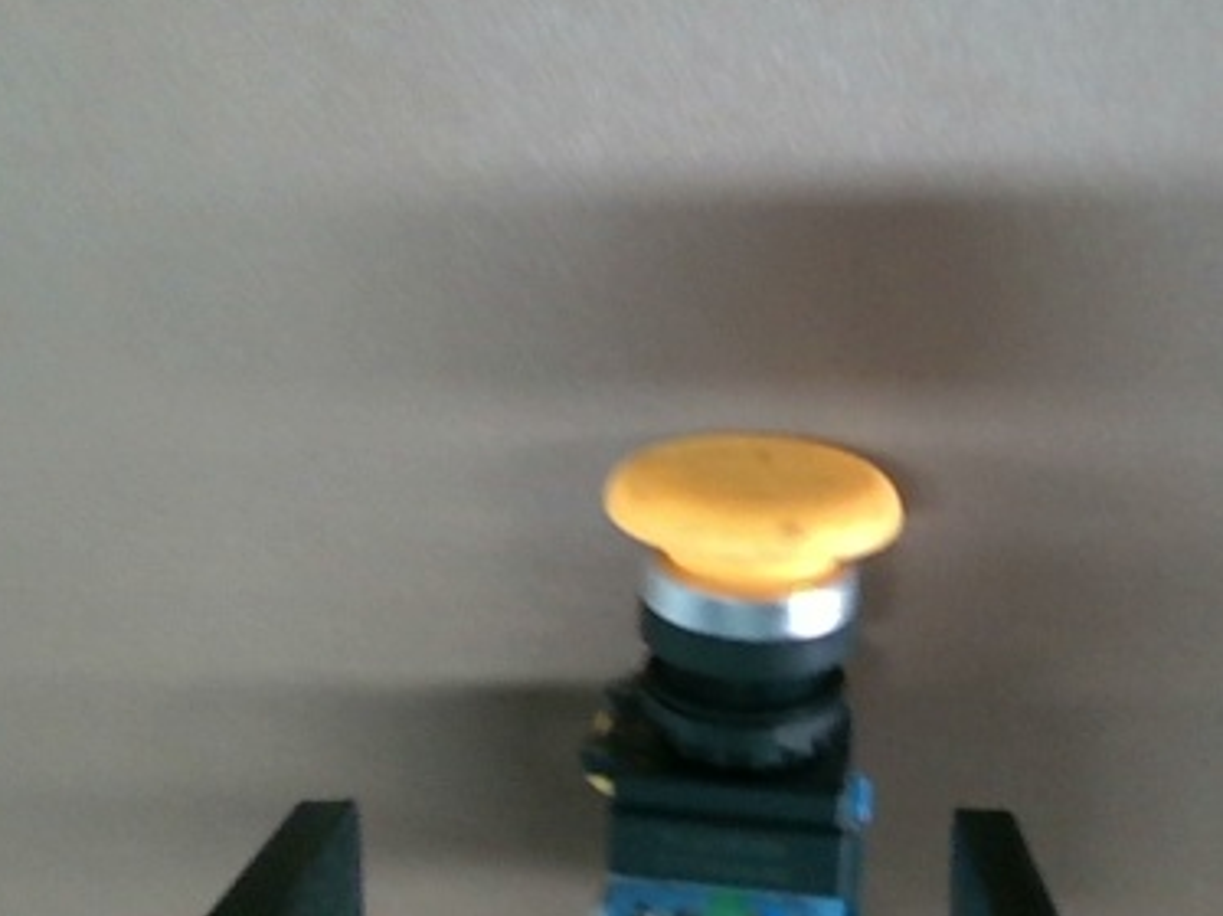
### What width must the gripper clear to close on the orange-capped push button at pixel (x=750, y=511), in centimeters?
I'd say 3.7 centimeters.

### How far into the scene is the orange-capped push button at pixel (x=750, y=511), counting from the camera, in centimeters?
16.0 centimeters.

